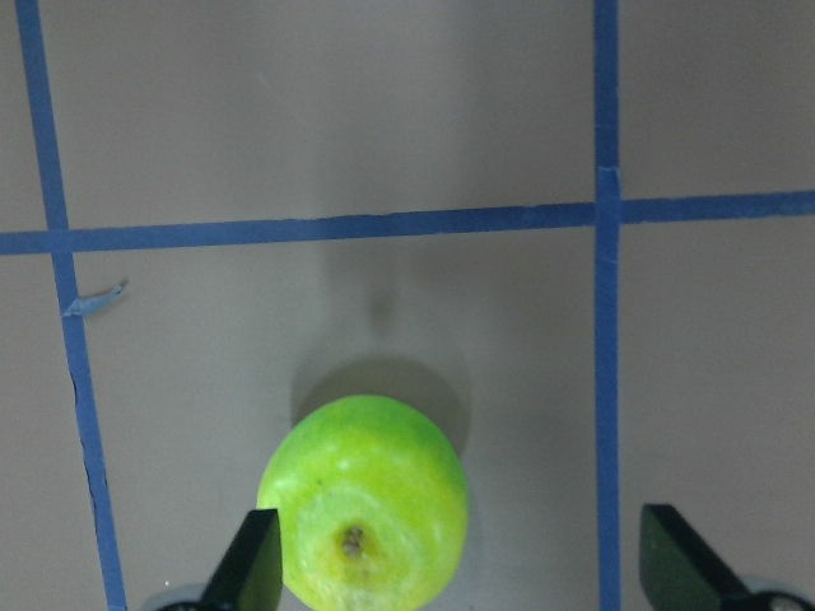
Query: Teleop check — nudging the hand 12 centimeters forward, would it still be short of the green apple?
(A) Yes
(B) No
Result: (B)
Query: Please check if the fingers are aligned to the green apple within 1.5 centimeters.
(A) No
(B) Yes
Result: (A)
